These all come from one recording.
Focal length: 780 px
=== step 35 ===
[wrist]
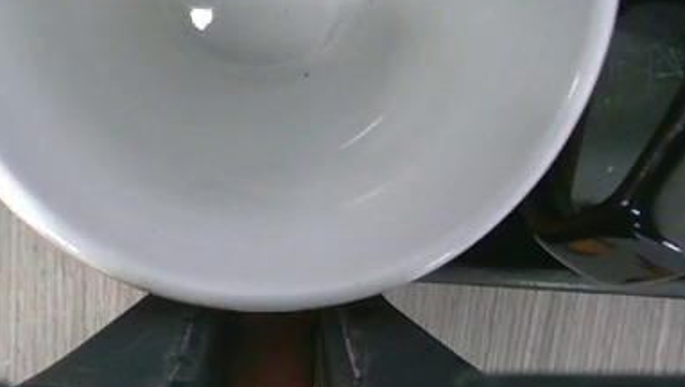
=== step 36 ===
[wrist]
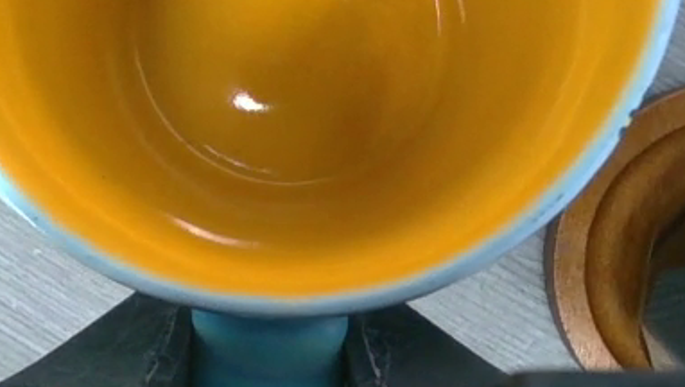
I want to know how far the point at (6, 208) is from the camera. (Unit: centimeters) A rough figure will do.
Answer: 24
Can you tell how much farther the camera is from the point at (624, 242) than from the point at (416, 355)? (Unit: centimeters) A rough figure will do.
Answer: 15
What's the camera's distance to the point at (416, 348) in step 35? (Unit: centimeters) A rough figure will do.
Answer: 9
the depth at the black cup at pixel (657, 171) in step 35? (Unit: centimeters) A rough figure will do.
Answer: 10
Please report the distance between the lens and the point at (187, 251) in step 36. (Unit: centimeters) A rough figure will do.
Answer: 8
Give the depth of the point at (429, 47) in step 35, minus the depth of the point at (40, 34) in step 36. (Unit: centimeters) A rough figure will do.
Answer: 3
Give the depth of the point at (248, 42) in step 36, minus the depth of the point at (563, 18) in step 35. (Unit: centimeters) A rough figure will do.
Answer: 4
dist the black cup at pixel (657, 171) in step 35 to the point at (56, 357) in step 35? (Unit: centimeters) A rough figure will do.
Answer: 16
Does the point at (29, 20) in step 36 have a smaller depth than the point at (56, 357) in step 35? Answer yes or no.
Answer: yes
